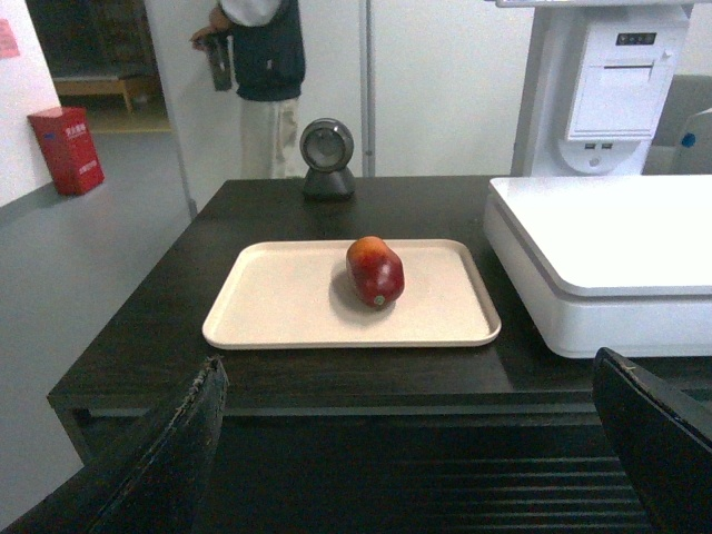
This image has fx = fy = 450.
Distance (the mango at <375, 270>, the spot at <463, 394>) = 157 millimeters
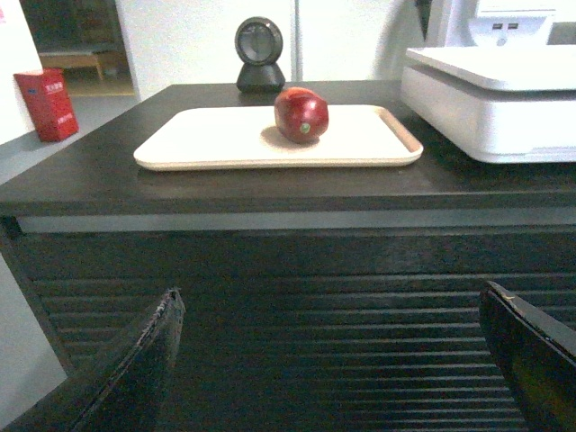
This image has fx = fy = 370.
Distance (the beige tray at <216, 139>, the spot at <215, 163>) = 96 millimeters
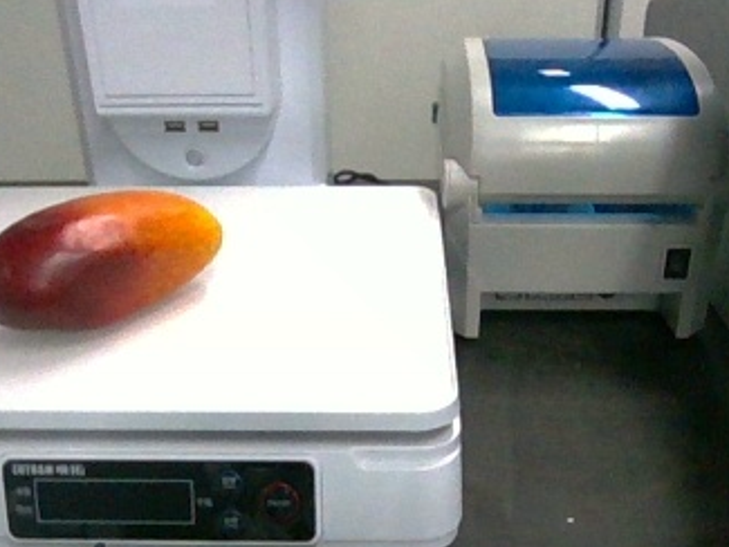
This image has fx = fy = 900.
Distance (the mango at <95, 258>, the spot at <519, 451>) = 246 millimeters
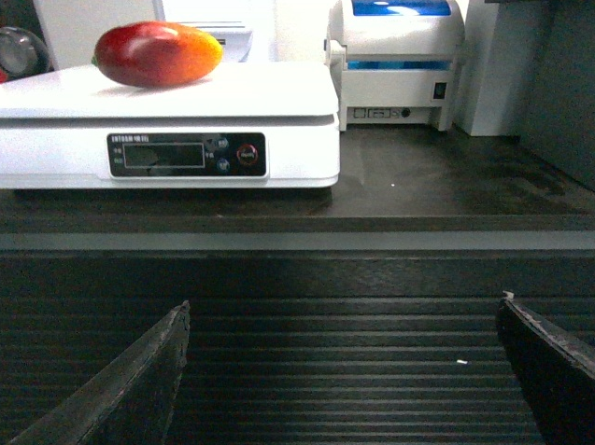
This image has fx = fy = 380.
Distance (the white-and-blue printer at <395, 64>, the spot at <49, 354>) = 537 millimeters
